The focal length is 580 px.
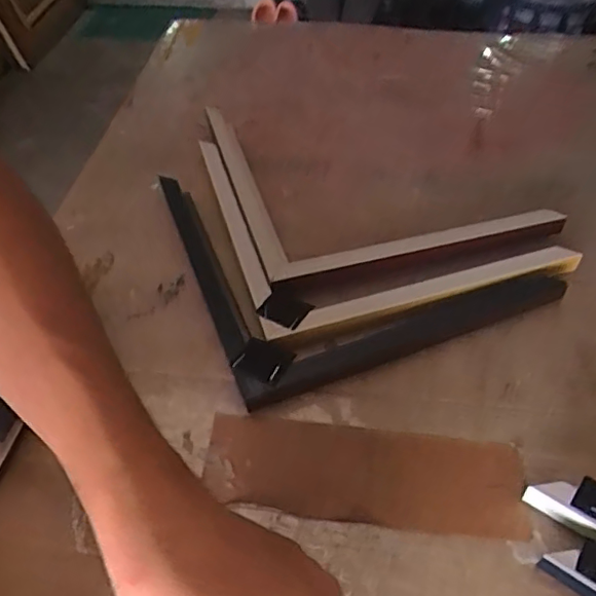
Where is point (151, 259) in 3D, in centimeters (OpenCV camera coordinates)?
(-10.0, -2.6, 39.5)

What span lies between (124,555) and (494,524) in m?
0.175

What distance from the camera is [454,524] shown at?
11.06 inches

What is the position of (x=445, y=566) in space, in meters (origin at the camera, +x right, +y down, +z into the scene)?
(0.068, 0.124, 0.267)

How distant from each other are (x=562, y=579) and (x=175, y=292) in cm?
26.2

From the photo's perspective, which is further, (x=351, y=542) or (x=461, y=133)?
(x=461, y=133)

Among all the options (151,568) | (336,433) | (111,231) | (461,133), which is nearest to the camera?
(151,568)

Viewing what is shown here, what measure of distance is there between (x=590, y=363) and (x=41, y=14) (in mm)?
2707

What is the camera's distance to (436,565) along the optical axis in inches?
10.53

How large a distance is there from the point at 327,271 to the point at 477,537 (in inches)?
6.58

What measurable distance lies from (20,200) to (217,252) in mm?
130

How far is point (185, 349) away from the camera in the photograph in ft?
1.139

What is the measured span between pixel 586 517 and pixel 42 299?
26.2 cm

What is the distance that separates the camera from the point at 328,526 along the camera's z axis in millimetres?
279

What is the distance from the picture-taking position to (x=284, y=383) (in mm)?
318

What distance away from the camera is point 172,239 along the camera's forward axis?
15.92 inches

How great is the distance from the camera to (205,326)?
353mm

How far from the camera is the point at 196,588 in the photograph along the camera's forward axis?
18.8cm

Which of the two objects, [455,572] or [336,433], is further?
[336,433]

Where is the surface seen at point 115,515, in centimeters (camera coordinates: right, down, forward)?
(-6.3, 7.5, 19.9)

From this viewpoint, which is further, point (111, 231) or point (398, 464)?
point (111, 231)

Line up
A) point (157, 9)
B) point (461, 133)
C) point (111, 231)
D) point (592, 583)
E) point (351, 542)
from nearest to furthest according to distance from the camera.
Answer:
point (592, 583), point (351, 542), point (111, 231), point (461, 133), point (157, 9)

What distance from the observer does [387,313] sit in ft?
1.112
